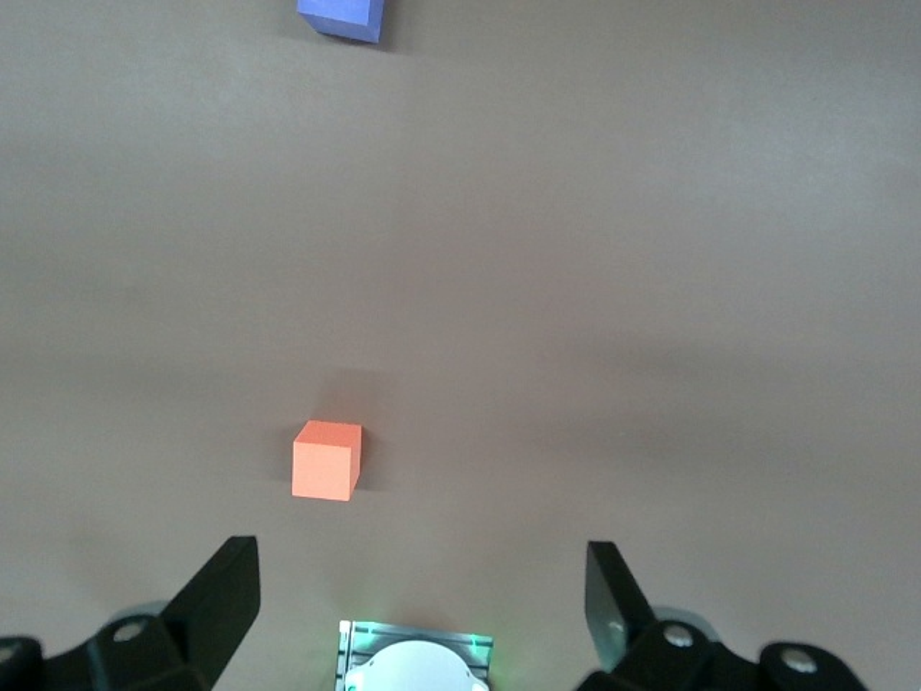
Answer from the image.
Input: How far must the end effector move forward until its tips are level with the block at [327, 446]? No need to be exact.
Output: about 40 centimeters
Input: Is the block at [327, 446] sitting left or right of the fingertips?
Output: left
